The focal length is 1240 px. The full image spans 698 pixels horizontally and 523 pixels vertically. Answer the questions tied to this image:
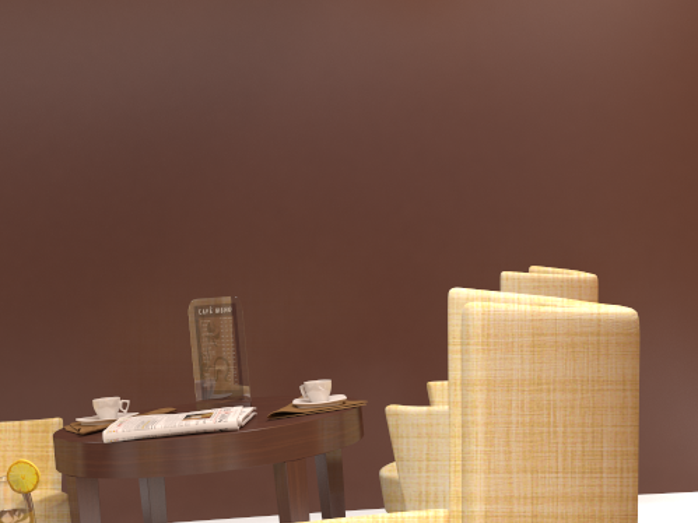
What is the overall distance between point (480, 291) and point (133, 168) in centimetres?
335

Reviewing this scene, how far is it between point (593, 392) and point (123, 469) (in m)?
2.02

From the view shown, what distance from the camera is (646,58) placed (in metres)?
4.71

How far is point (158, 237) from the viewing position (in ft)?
16.6

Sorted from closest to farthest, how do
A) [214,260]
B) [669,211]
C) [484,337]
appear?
[484,337] → [669,211] → [214,260]

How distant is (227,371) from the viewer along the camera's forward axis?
11.7 ft

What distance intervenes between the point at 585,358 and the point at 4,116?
4.17 metres

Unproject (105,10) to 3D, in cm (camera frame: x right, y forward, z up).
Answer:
(-99, 506, 103)

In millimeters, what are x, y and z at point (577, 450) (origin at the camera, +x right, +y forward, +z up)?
(244, 1327, -203)

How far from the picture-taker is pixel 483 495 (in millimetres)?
1262

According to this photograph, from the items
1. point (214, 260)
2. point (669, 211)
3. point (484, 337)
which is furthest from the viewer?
point (214, 260)

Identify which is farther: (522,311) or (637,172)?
(637,172)

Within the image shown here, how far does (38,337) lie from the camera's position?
16.7 feet

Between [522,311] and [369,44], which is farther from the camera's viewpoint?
[369,44]

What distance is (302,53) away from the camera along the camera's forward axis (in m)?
4.97

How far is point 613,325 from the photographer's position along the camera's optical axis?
1378 millimetres

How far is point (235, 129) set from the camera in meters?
5.01

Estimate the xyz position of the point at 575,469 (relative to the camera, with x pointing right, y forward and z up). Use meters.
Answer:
(0.24, 1.33, -0.22)

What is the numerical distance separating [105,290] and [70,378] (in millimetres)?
387

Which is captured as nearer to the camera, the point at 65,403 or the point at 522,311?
the point at 522,311

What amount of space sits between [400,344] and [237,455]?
1.86 meters

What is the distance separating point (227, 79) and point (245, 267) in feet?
2.52

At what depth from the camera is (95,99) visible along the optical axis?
5065 millimetres
